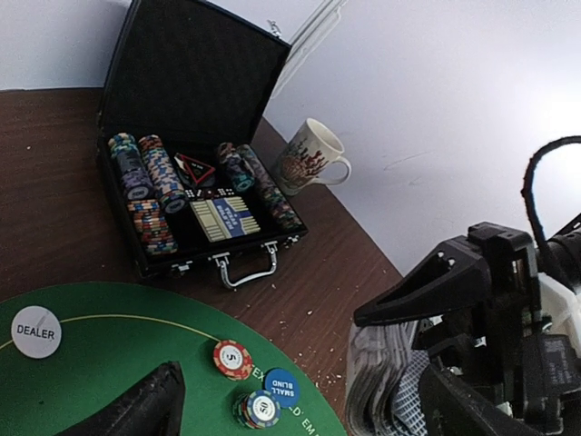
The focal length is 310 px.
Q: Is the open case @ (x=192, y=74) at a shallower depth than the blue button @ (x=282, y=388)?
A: No
